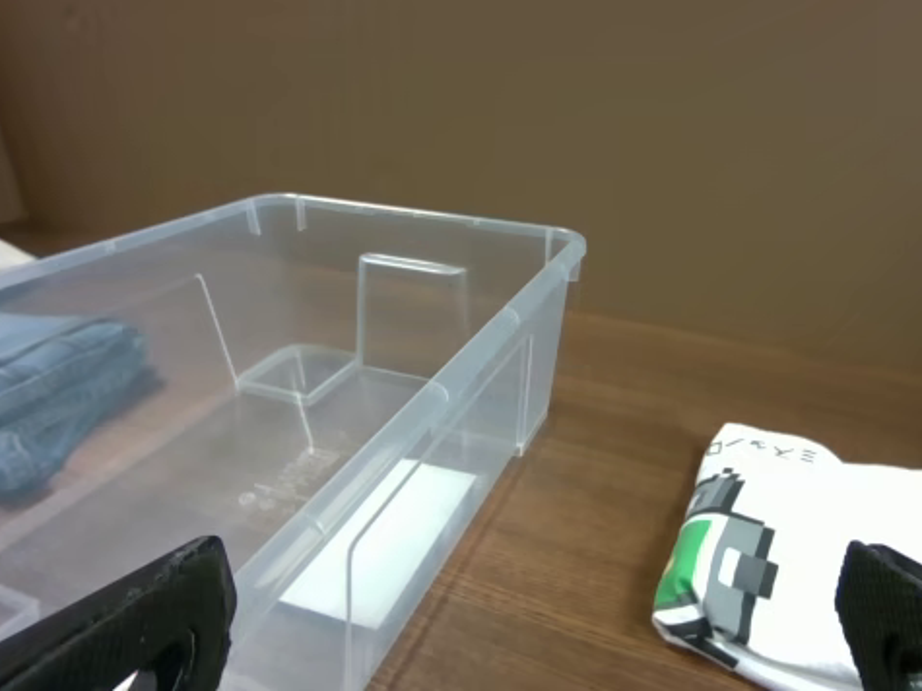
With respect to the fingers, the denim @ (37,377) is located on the left.
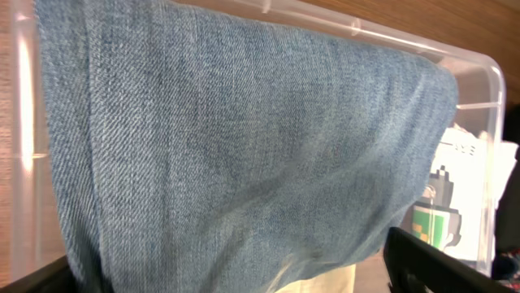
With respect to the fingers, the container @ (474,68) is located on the right.
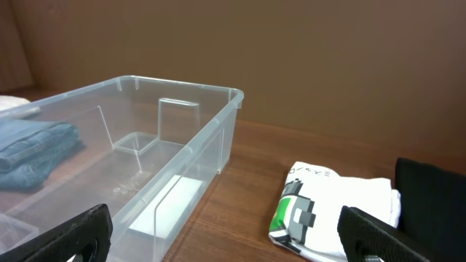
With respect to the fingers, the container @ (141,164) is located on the left.
